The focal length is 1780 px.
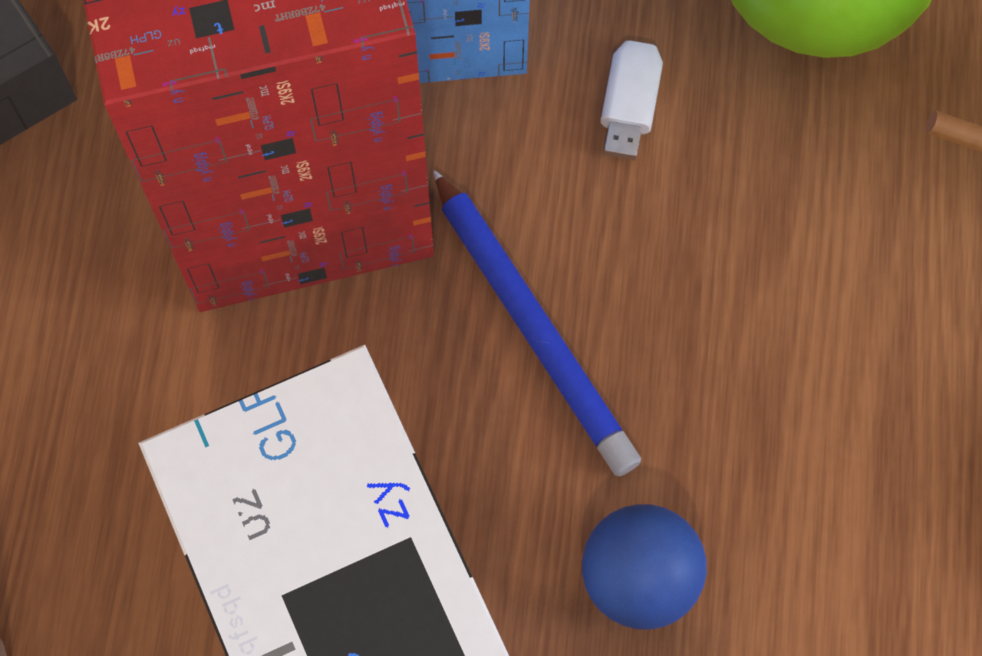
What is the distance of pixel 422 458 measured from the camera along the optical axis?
61.7 cm

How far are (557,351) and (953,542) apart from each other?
0.150 meters

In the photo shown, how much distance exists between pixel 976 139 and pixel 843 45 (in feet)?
0.799

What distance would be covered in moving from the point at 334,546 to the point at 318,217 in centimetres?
16.0

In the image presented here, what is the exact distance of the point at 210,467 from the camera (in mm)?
459

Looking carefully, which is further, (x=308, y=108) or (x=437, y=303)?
(x=437, y=303)

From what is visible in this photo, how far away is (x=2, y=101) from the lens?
632mm

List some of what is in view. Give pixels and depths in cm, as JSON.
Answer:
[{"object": "box", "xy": [270, 136], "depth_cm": 51.9}, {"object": "pen", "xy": [538, 329], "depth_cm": 62.1}]

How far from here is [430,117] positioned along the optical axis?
65.9cm

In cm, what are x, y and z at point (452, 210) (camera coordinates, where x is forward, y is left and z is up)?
(63.7, 1.4, 4.2)

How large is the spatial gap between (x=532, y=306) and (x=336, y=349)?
0.234 ft

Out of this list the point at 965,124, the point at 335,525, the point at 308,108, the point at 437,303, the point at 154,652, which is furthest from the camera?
the point at 437,303

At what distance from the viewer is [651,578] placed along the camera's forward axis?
563 millimetres

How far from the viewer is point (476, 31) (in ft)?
2.067

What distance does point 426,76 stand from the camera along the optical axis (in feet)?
2.161

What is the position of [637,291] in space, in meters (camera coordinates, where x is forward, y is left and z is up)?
(0.637, -0.052, 0.013)

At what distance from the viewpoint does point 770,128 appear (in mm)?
658

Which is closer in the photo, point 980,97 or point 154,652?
point 154,652
